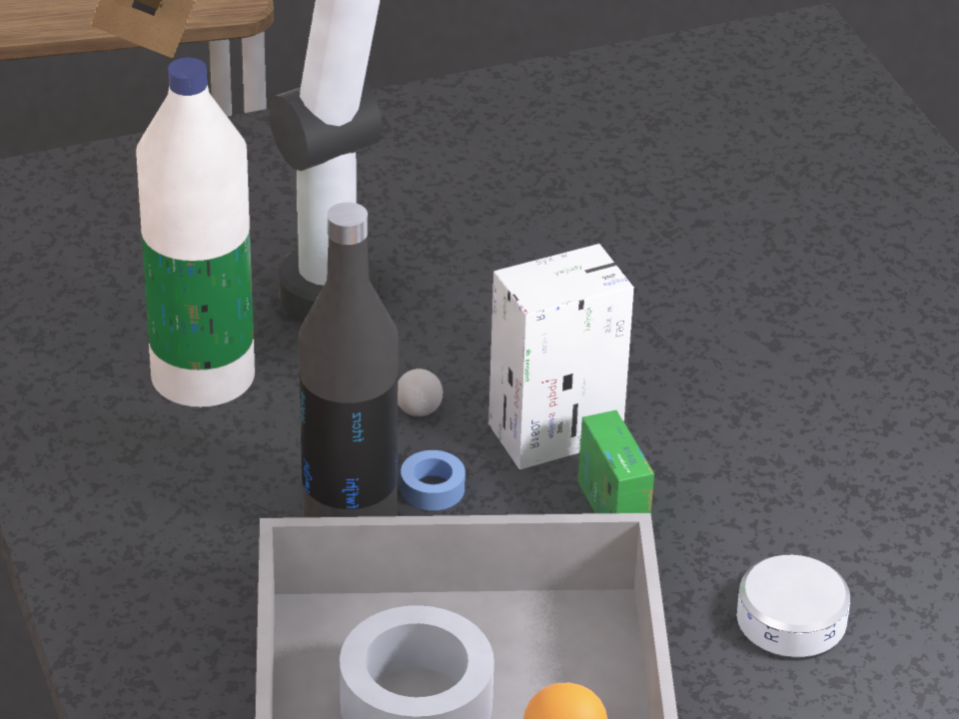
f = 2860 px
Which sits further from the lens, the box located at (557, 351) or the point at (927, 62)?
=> Farther: the point at (927, 62)
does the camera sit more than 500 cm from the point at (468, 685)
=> no
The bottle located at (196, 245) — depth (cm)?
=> Its depth is about 229 cm.
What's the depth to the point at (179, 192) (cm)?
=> 226 cm.
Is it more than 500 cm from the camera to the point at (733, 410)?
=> no
